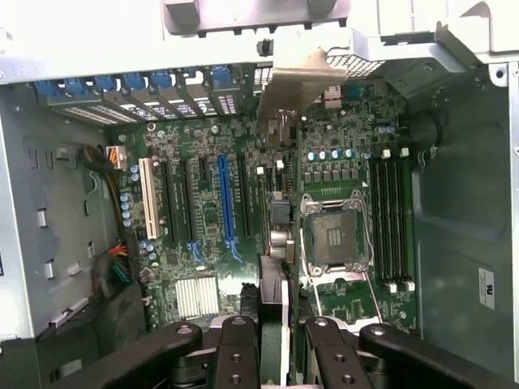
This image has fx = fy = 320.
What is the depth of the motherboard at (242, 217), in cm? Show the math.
True size ≈ 31.6 cm
Edge pixels: (125, 226), (410, 205)
Apparent size = √((410 - 125)² + (226 - 205)²) = 286 px
Distance = focal length · true size / apparent size = 320 · 31.6 / 286 = 35.4 cm
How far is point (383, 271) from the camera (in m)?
0.360
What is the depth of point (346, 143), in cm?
35.0
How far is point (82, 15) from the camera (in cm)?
35.1
